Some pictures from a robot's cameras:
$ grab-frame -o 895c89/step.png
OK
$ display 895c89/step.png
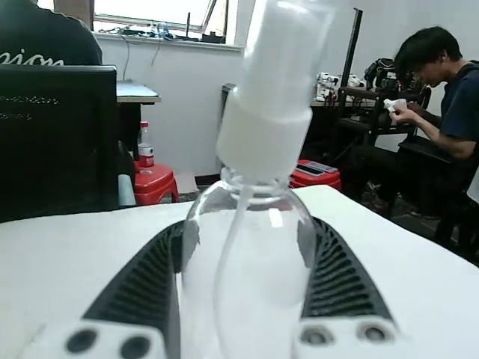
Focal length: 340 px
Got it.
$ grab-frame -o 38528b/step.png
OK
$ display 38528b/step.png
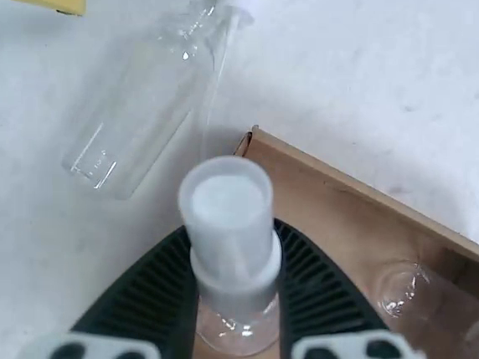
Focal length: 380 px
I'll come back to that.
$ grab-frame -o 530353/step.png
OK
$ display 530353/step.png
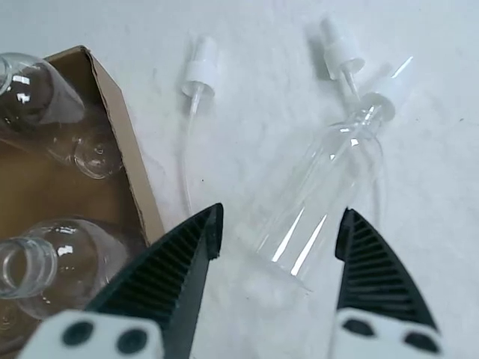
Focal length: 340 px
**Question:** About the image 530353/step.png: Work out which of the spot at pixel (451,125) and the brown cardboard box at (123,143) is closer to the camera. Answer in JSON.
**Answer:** {"value": "brown cardboard box at (123,143)"}

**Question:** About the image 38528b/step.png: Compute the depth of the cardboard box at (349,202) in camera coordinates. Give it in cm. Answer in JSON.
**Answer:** {"value_cm": 22.7}

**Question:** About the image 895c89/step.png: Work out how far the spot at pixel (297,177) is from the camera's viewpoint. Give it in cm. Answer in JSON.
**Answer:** {"value_cm": 168.7}

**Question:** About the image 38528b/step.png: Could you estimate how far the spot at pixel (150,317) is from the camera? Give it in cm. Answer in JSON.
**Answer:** {"value_cm": 9.1}

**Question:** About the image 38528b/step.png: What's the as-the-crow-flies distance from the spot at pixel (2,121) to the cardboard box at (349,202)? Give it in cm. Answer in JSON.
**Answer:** {"value_cm": 22.2}

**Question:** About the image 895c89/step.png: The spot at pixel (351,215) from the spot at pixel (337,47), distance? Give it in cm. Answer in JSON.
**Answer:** {"value_cm": 234.2}

